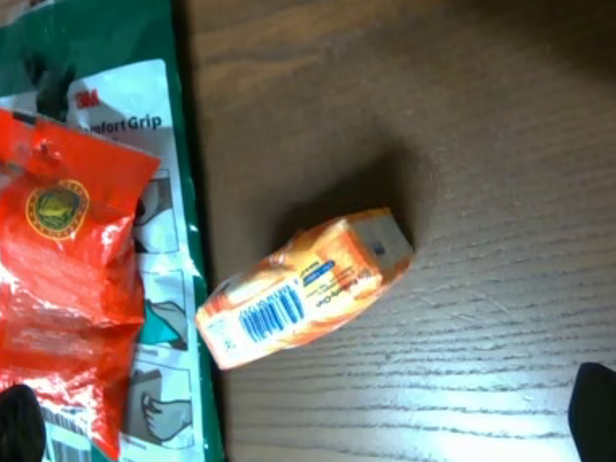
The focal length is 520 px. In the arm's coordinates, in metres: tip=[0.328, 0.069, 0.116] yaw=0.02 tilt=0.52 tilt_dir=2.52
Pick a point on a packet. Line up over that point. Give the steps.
Packet: at (321, 279)
Where the gripper would land: (426, 281)
Gap right in the image ≈ -0.024 m
Gap up in the image ≈ 0.008 m
Image right, in the arm's axes = (cos(yaw), sin(yaw)) = (cos(0.02), sin(0.02)) = (1.000, 0.020)
Image up, in the arm's axes = (-sin(yaw), cos(yaw)) = (-0.020, 1.000)
Move = gap right × image right + gap up × image up = -0.024 × (1.000, 0.020) + 0.008 × (-0.020, 1.000) = (-0.024, 0.008) m
Goal = tip + move = (0.328, 0.069) + (-0.024, 0.008) = (0.304, 0.077) m
Length of the move = √((-0.024)² + 0.008²) = 0.025 m
Lined up before the move (within 0.02 m)? 0.025 ≥ 0.02, so no
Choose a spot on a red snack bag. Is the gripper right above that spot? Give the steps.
Red snack bag: at (49, 182)
Where the gripper would land: (426, 281)
Gap right in the image ≈ -0.151 m
Gap up in the image ≈ 0.037 m
Image right, in the arm's axes = (cos(yaw), sin(yaw)) = (cos(0.02), sin(0.02)) = (1.000, 0.020)
Image up, in the arm's axes = (-sin(yaw), cos(yaw)) = (-0.020, 1.000)
Move = gap right × image right + gap up × image up = -0.151 × (1.000, 0.020) + 0.037 × (-0.020, 1.000) = (-0.152, 0.034) m
Goal = tip + move = (0.328, 0.069) + (-0.152, 0.034) = (0.176, 0.103) m
Length of the move = √((-0.152)² + 0.034²) = 0.156 m
Lined up (within 0.02 m)? 0.156 ≥ 0.02, so no
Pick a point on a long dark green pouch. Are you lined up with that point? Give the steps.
Long dark green pouch: at (81, 55)
Where the gripper would land: (426, 281)
Gap right in the image ≈ -0.166 m
Gap up in the image ≈ 0.098 m
Image right, in the arm's axes = (cos(yaw), sin(yaw)) = (cos(0.02), sin(0.02)) = (1.000, 0.020)
Image up, in the arm's axes = (-sin(yaw), cos(yaw)) = (-0.020, 1.000)
Move = gap right × image right + gap up × image up = -0.166 × (1.000, 0.020) + 0.098 × (-0.020, 1.000) = (-0.168, 0.095) m
Goal = tip + move = (0.328, 0.069) + (-0.168, 0.095) = (0.160, 0.164) m
Length of the move = √((-0.168)² + 0.095²) = 0.193 m
Lined up (within 0.02 m)? 0.193 ≥ 0.02, so no
